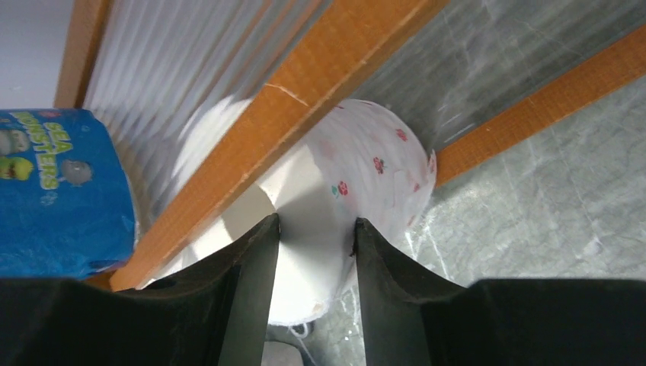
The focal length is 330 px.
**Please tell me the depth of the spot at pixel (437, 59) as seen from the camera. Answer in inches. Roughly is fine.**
The camera sees the spot at pixel (437, 59) at a depth of 9 inches.

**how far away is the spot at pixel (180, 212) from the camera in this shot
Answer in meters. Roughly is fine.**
The camera is separated from the spot at pixel (180, 212) by 0.16 meters.

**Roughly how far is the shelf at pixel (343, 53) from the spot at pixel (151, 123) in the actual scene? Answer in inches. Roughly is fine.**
As the crow flies, the shelf at pixel (343, 53) to the spot at pixel (151, 123) is 5 inches.

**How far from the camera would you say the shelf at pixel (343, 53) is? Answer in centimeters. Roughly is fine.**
From the viewpoint of this photo, the shelf at pixel (343, 53) is 9 centimeters away.

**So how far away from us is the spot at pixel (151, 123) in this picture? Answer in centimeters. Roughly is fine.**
Measured from the camera, the spot at pixel (151, 123) is 17 centimeters away.

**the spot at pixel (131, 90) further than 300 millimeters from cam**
no

